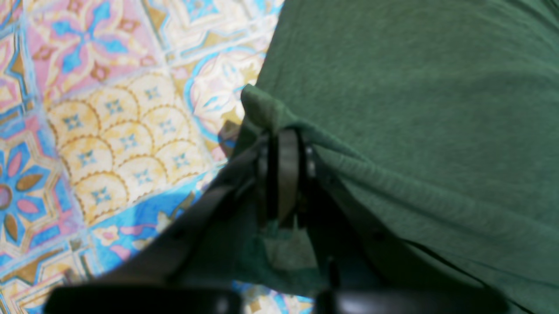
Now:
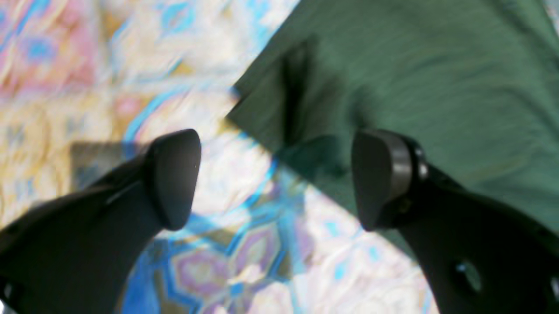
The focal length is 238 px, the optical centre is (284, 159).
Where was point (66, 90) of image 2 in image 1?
[141, 71]
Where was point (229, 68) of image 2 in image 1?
[243, 33]
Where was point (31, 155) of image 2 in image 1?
[129, 119]
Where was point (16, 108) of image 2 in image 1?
[112, 91]
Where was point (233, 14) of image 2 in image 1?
out of view
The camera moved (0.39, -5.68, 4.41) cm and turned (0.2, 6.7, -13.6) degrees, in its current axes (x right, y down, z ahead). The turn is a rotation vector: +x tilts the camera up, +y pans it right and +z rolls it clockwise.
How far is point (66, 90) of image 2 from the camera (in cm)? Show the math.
Same point in image 1: (141, 71)
Lens distortion: small
Corrected for the turn = (141, 71) rotated by (-0.2, -6.7, 13.6) degrees = (128, 28)
Shift in x = 128 - 66 = 62 px
Pixels from centre = 128 - 284 = -156 px
Depth = (focal length * move right - pixels from centre * move ahead) / shift = (238 * 0.39 - (-156) * 4.41) / 62 = (92.82 - (-687.96)) / 62 = 780.78 / 62 = 12.6 cm
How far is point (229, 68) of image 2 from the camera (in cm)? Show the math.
Same point in image 1: (243, 33)
Lens distortion: small
Corrected for the turn = (243, 33) rotated by (-0.2, -6.7, 13.6) degrees = (246, 22)
Shift in y = 22 - 68 = -46 px
Pixels from centre = 22 - 159 = -137 px
Depth = (focal length * move down - pixels from centre * move ahead) / shift = (238 * (-5.68) - (-137) * 4.41) / (-46) = (-1351.84 - (-604.17)) / (-46) = -747.67 / (-46) = 16.3 cm
